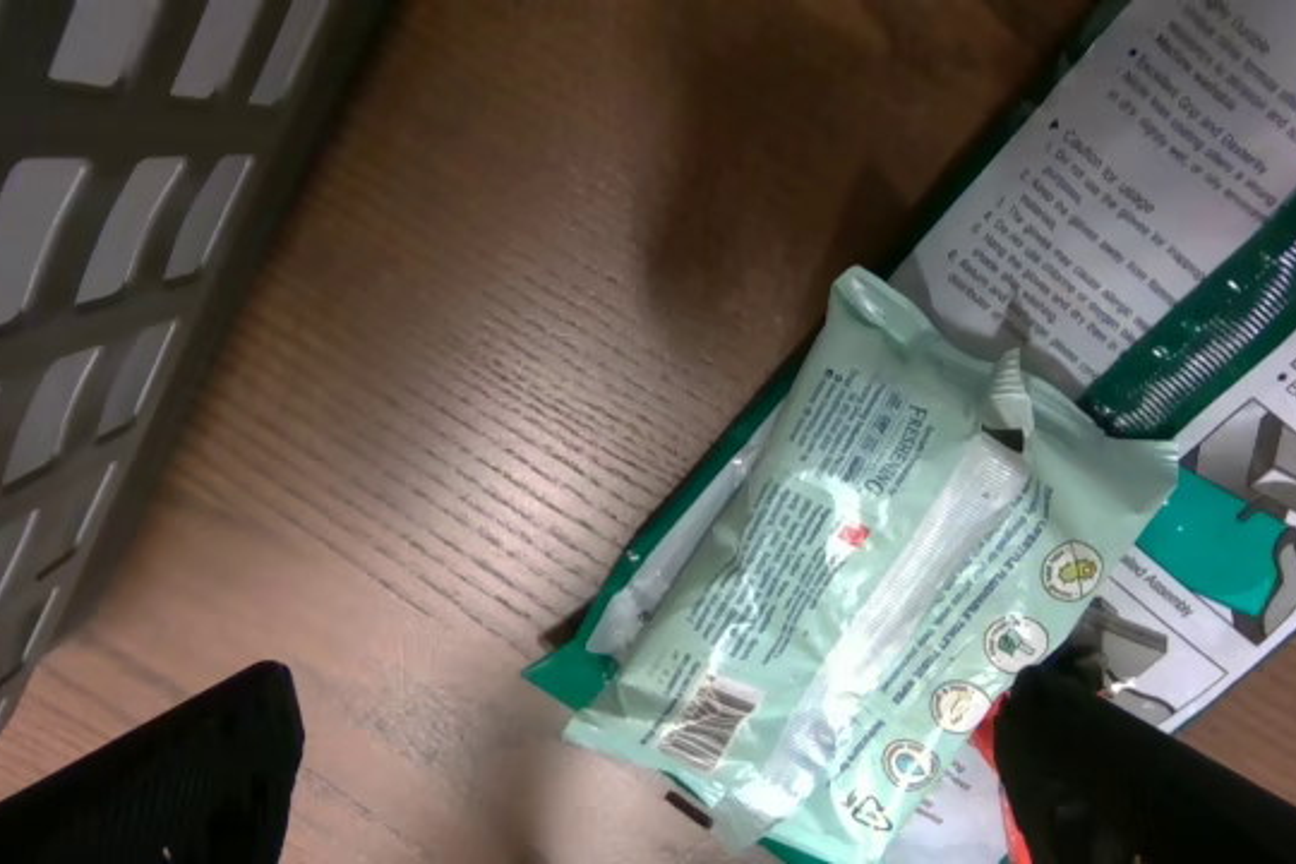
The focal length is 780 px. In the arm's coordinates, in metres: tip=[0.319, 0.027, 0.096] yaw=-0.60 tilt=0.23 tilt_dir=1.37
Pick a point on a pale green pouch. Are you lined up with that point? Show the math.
Pale green pouch: at (889, 577)
Where the gripper would land: (676, 462)
Gap right in the picture ≈ 0.048 m
Gap up in the picture ≈ -0.013 m
Picture right, in the arm's axes = (cos(yaw), sin(yaw)) = (cos(-0.60), sin(-0.60)) = (0.825, -0.565)
Picture up, in the arm's axes = (-sin(yaw), cos(yaw)) = (0.565, 0.825)
Move = gap right × picture right + gap up × picture up = 0.048 × (0.825, -0.565) + (-0.013) × (0.565, 0.825) = (0.032, -0.038) m
New position = tip + move = (0.319, 0.027) + (0.032, -0.038) = (0.351, -0.011) m
Distance to move = √(0.032² + (-0.038)²) = 0.050 m
Lined up (within 0.02 m)? 0.050 ≥ 0.02, so no
